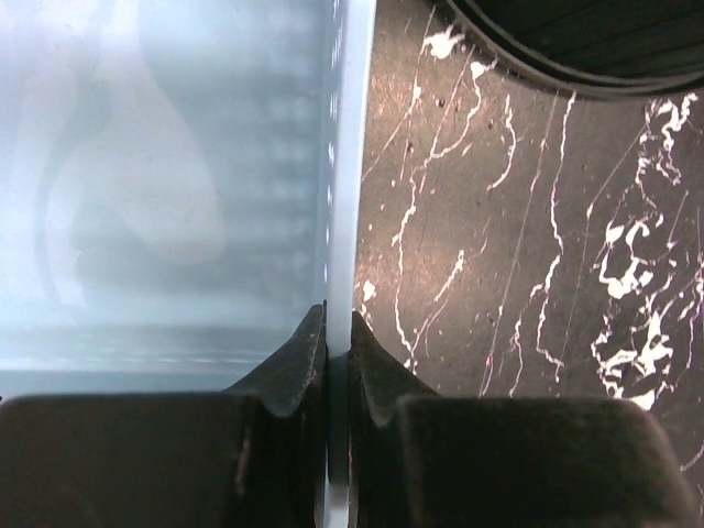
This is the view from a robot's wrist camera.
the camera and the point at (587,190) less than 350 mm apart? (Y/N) Y
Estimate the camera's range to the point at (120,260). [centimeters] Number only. 18.0
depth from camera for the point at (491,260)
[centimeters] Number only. 20.6
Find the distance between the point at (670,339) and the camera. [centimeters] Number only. 23.6
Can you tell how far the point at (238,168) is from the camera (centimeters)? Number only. 17.4
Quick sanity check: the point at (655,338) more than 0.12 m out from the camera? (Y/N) Y
